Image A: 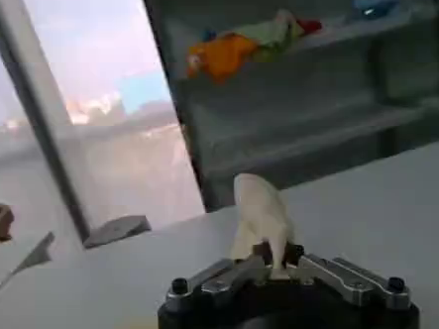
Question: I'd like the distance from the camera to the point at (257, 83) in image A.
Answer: Roughly 1.47m.

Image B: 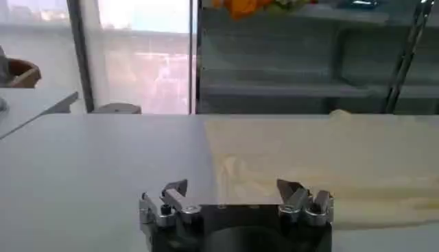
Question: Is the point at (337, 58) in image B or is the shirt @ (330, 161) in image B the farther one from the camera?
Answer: The point at (337, 58) in image B.

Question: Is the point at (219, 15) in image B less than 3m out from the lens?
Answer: Yes.

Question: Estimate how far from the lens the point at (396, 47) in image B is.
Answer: Roughly 1.46m.

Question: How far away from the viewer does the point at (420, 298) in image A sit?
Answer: Roughly 0.29m.

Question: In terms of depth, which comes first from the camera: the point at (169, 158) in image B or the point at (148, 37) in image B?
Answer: The point at (169, 158) in image B.

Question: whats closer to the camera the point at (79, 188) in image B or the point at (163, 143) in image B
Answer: The point at (79, 188) in image B.

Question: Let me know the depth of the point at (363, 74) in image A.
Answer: Roughly 1.50m.

